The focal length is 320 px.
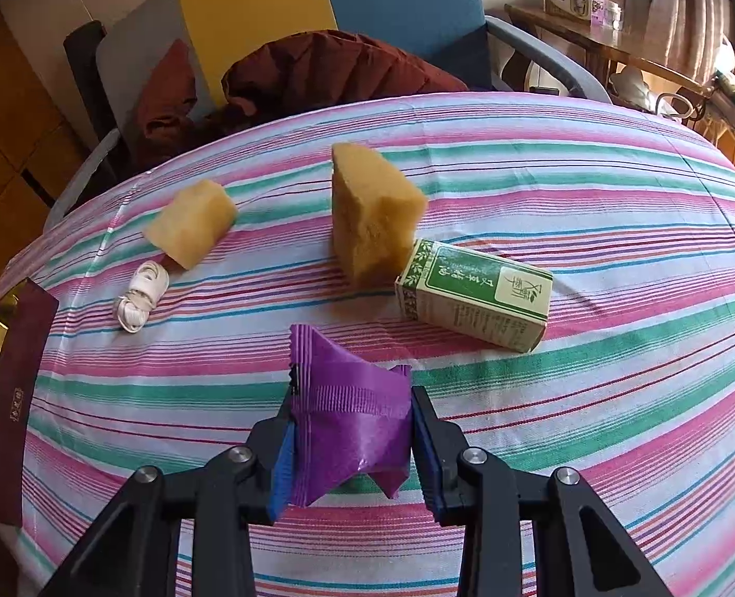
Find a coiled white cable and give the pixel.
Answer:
(142, 295)

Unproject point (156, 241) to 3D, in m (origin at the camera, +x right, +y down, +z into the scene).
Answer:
(-0.146, -0.041, 0.185)

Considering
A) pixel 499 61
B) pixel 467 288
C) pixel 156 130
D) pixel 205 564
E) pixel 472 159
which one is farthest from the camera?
pixel 499 61

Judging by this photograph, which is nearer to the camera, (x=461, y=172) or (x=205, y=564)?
(x=205, y=564)

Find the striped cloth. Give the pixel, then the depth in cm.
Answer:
(566,197), 19.6 cm

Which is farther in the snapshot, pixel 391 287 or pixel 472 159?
pixel 472 159

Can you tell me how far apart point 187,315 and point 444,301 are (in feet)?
0.537

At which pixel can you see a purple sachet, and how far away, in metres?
(347, 415), 0.088 metres

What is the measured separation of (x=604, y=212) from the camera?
0.184 meters

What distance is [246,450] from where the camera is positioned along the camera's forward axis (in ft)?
0.247

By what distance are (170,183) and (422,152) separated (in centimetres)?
27.0

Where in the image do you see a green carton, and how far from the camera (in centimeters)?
(478, 295), 13.6 centimeters

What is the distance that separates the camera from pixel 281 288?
0.191 m

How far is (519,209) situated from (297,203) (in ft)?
0.522

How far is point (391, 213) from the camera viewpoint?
14.0 cm

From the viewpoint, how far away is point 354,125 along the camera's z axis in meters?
0.279

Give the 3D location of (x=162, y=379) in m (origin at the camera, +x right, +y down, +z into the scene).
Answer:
(-0.130, 0.050, 0.168)

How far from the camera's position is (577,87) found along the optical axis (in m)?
0.339

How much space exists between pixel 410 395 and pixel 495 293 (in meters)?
0.061

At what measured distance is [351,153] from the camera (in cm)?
16.3

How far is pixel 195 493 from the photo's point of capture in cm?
6.0
